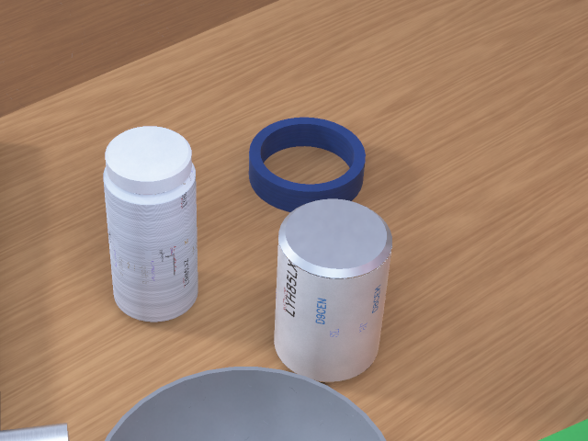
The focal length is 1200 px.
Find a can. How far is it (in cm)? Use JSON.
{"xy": [331, 288], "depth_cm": 76.1}
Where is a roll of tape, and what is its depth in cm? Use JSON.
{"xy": [309, 137], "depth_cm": 100.9}
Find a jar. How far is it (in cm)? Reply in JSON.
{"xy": [152, 222], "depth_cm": 79.0}
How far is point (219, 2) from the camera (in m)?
2.700
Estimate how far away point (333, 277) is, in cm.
75.4
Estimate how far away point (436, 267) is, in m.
0.915
